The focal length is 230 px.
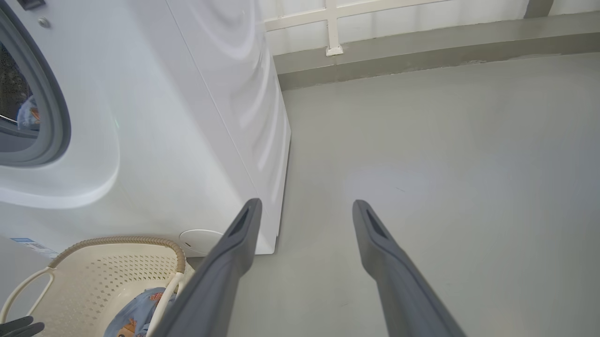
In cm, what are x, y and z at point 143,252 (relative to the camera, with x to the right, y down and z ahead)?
(-27.6, 15.0, 40.4)

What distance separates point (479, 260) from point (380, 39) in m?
0.95

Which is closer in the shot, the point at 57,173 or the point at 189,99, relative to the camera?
the point at 189,99

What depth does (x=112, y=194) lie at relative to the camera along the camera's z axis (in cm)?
32.5

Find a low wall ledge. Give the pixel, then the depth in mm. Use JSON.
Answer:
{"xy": [421, 47], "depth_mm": 860}

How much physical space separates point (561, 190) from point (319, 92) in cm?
72.8

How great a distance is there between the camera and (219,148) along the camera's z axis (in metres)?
0.27

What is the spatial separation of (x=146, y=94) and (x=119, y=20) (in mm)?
61

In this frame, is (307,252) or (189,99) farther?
(307,252)

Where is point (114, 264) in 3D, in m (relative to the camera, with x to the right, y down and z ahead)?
(-0.354, 0.185, 0.434)

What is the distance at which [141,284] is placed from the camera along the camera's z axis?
1.503 ft

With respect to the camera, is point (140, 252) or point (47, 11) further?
point (140, 252)

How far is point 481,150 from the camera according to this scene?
54.1 cm

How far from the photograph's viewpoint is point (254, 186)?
1.218 ft

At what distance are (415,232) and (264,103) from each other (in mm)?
376

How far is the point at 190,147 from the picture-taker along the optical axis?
0.837 feet

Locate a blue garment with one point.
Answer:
[27,115]

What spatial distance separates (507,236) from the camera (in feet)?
1.28

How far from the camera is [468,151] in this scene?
0.55 metres
